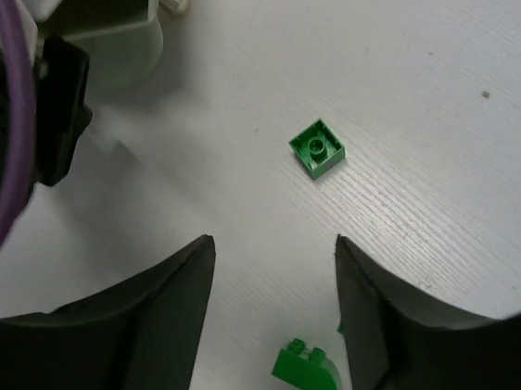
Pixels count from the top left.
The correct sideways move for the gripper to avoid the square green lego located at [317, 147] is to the left.
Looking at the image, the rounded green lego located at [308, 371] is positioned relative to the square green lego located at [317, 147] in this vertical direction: down.
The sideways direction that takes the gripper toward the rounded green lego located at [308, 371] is right.
